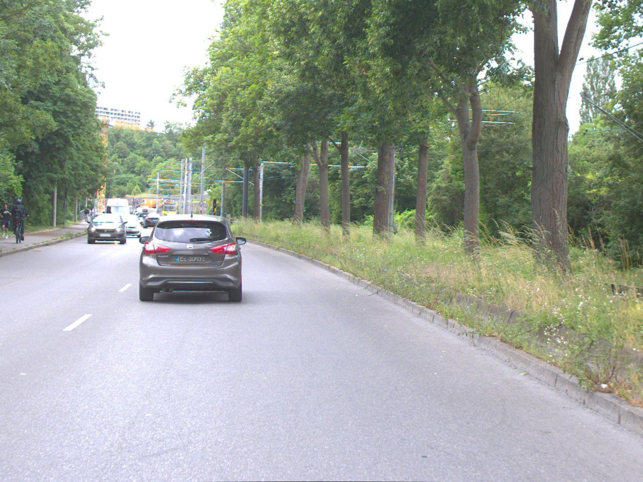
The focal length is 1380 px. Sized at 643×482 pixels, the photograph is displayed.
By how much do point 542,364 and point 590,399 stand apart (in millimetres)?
1968

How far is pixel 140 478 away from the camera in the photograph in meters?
7.85

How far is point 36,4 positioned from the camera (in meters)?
43.1

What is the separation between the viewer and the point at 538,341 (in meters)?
14.6

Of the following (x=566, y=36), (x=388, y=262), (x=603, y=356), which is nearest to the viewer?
(x=603, y=356)

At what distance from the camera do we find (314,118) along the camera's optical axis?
44824 mm

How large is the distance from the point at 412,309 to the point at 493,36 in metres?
5.16

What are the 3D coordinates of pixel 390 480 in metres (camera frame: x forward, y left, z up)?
(7.91, -0.39, -1.37)

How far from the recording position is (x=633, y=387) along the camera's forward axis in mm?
10926

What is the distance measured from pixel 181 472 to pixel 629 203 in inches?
2152

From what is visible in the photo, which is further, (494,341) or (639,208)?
(639,208)

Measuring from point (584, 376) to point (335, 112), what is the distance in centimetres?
3377

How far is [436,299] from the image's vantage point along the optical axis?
71.0 feet

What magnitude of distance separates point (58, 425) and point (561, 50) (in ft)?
55.3

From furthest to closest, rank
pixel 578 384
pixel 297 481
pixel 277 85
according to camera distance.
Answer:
pixel 277 85, pixel 578 384, pixel 297 481

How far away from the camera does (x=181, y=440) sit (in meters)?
9.14

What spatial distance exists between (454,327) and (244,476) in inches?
444

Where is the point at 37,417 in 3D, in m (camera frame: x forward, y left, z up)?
(10.21, 2.11, -1.30)

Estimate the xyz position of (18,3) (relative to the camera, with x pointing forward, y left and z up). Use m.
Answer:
(41.75, 9.22, 7.19)

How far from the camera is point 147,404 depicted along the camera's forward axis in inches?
432

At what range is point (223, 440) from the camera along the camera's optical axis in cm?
935

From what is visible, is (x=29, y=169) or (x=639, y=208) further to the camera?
(x=29, y=169)
